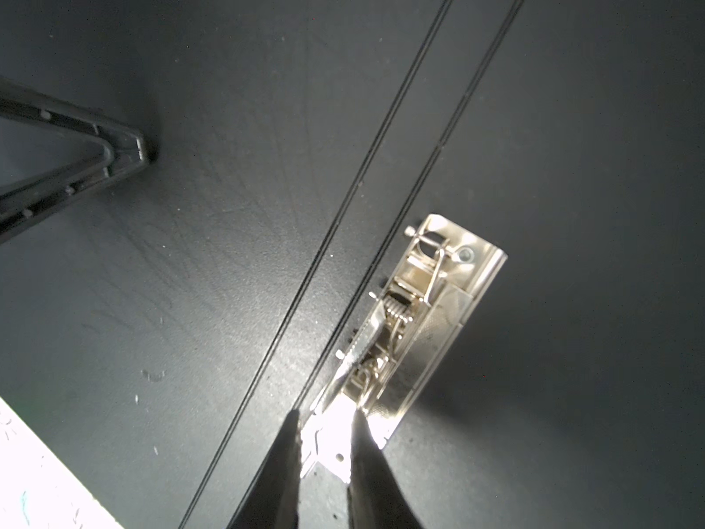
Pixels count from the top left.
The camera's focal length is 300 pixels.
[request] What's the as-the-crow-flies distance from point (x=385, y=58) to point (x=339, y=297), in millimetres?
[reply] 82
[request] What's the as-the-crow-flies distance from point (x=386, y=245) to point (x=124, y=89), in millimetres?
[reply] 138
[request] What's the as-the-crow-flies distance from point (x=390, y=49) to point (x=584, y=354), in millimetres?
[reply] 113
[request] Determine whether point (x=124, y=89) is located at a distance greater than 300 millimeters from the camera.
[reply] no
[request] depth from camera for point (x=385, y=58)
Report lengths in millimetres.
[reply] 104
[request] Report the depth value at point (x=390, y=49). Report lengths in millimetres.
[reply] 103
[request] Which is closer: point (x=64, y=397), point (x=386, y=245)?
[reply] point (x=386, y=245)
